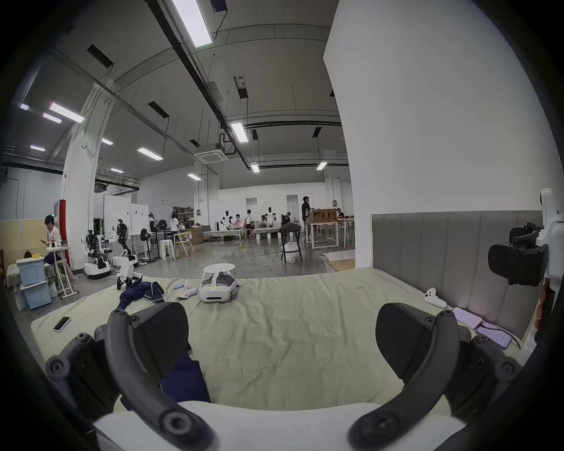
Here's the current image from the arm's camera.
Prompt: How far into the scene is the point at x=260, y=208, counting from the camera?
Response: 739.1 centimeters.

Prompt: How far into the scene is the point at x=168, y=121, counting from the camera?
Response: 466.2 centimeters.

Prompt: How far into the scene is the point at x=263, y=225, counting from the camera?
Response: 726.4 centimeters.

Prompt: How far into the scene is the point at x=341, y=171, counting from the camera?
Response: 755.5 centimeters.

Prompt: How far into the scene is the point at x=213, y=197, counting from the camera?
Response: 745.3 centimeters.

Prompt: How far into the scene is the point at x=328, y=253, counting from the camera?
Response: 364.7 centimeters.

